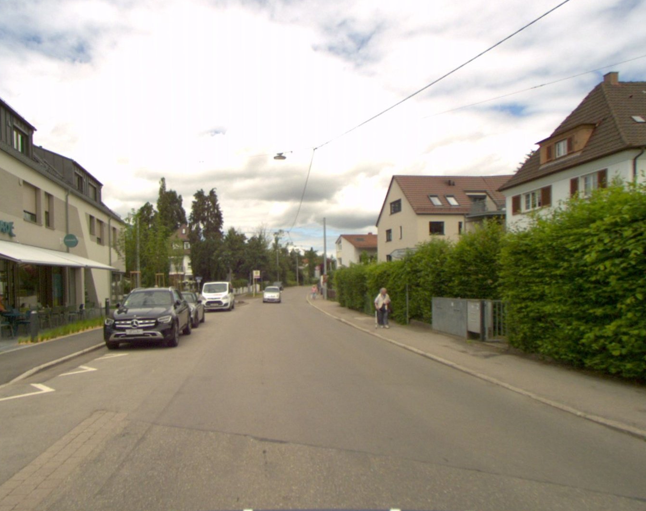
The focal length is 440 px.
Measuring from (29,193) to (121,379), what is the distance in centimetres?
1506

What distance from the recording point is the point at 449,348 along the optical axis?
1241 centimetres

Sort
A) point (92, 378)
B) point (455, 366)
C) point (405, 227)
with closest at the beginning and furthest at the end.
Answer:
point (92, 378)
point (455, 366)
point (405, 227)

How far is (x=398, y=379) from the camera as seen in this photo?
852cm

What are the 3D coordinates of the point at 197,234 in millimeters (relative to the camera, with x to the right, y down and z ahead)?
(-16393, -2607, 53977)

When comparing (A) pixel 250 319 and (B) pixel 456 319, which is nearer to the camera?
(B) pixel 456 319

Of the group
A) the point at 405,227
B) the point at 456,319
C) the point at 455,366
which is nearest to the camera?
the point at 455,366

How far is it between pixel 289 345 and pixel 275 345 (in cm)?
44

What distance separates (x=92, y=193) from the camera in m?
30.2

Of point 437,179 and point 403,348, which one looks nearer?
point 403,348

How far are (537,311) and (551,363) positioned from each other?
44.8 inches

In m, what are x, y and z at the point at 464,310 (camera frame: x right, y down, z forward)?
(3.79, 1.61, 13.06)

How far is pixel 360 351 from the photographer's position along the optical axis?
12131 millimetres

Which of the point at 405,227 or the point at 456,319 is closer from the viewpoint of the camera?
the point at 456,319

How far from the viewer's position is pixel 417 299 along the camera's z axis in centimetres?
1655

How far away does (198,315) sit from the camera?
16.6 meters

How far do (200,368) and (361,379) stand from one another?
3307 millimetres

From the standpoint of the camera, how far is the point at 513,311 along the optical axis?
34.3 ft

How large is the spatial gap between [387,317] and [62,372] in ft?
37.8

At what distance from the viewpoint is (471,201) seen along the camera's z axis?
47.7m

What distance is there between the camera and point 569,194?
2797 cm

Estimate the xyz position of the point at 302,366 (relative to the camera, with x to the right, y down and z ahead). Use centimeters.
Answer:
(-53, 243, 941)

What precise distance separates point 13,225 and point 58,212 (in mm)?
5089
